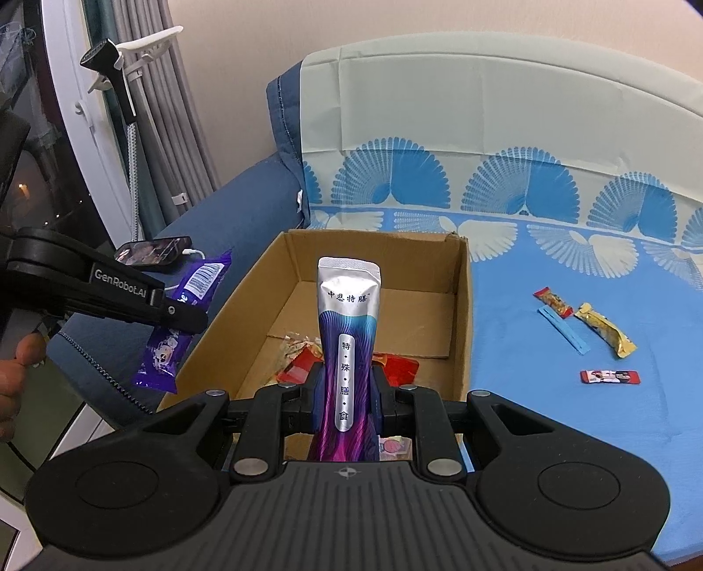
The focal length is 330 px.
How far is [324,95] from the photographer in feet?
2.07

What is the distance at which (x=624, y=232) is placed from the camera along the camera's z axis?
0.54 m

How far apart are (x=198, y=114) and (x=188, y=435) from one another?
120.6 centimetres

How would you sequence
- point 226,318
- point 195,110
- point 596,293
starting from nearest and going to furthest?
point 226,318 → point 596,293 → point 195,110

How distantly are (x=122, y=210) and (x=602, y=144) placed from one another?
4.722 feet

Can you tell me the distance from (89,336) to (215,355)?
0.19m

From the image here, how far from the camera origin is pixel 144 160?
2.424 ft

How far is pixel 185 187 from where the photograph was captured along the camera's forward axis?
96.1cm

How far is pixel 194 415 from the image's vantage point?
80mm

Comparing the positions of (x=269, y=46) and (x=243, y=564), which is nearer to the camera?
(x=243, y=564)

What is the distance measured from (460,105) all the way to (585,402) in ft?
1.90

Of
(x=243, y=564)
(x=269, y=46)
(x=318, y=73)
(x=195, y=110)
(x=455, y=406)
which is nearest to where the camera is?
(x=243, y=564)

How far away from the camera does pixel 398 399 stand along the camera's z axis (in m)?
0.10

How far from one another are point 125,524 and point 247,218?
598 millimetres

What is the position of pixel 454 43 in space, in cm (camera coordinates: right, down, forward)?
(21.4, -51.1, 49.9)

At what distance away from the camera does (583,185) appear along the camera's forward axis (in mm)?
542

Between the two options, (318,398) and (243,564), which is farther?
(318,398)

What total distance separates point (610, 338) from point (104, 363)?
0.70 meters

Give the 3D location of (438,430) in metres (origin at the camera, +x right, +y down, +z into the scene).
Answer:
(0.021, 0.032, 0.070)

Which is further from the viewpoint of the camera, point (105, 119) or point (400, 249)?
point (105, 119)

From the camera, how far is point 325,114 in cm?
65.1

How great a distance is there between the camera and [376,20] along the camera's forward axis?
604mm

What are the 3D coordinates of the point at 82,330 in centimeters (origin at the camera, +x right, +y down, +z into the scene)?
(-36.2, 4.9, 33.8)
